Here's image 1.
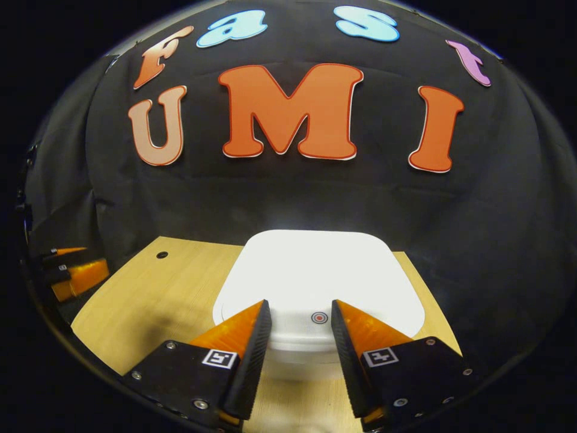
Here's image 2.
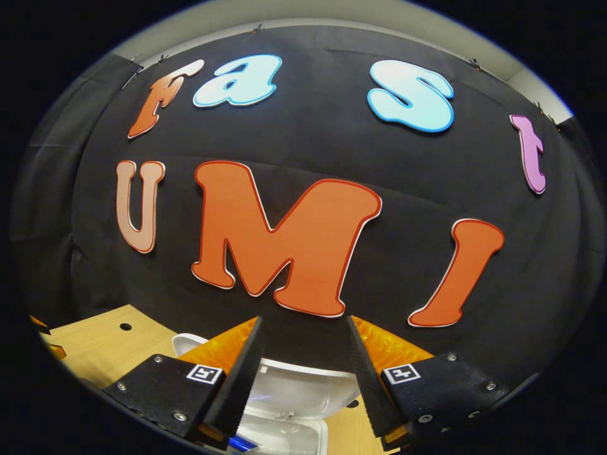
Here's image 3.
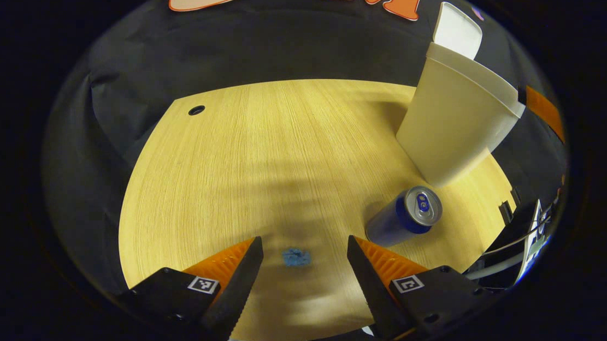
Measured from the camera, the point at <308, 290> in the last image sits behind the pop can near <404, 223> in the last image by 24 mm.
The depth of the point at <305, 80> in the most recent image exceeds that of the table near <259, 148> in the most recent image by 183 mm.
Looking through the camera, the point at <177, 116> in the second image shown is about 347 mm away.
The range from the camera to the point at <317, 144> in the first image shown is 425 mm.
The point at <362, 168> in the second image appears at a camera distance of 296 mm.
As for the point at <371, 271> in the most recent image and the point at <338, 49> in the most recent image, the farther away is the point at <338, 49> in the most recent image.
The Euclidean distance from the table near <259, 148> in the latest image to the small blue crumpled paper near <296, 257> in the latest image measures 209 mm.
